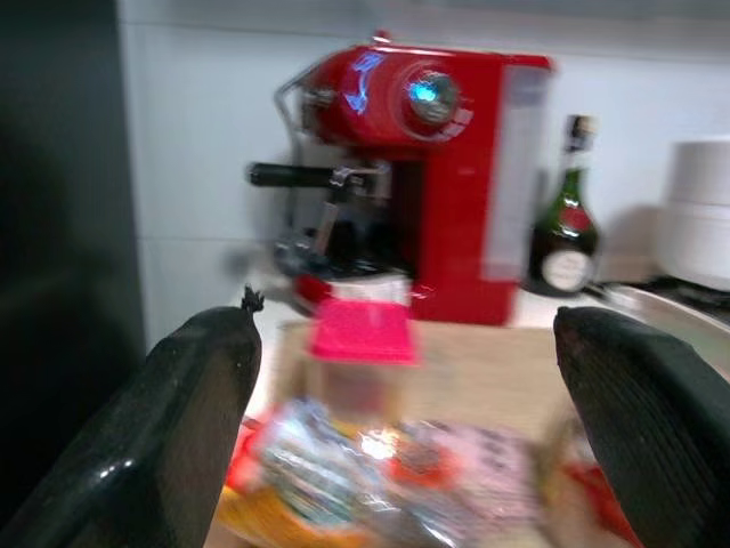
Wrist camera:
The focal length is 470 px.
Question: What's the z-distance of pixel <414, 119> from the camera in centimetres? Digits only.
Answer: 43.6

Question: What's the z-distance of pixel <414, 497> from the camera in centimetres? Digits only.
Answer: 19.1

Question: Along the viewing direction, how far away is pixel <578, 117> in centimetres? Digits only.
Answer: 59.0

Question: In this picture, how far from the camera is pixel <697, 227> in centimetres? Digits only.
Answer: 53.5

